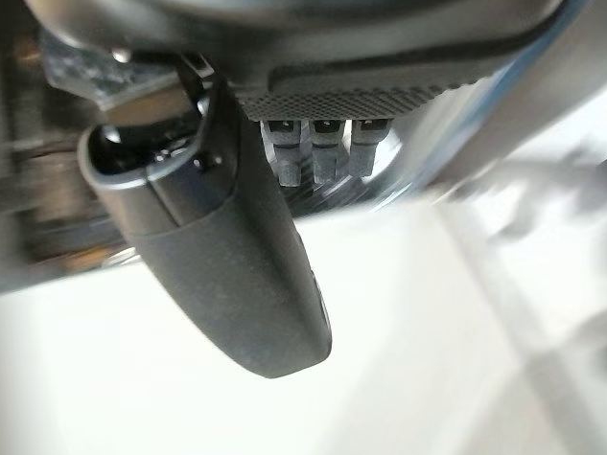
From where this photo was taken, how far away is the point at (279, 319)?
Depth: 7.9 centimetres.

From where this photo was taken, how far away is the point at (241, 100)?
Depth: 6.7 centimetres.

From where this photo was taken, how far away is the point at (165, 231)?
Depth: 5.5 centimetres.

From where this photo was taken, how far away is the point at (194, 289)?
Depth: 6.5 centimetres.

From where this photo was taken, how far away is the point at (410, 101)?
Depth: 7.3 centimetres.

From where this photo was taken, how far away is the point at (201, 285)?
Depth: 6.5 centimetres.

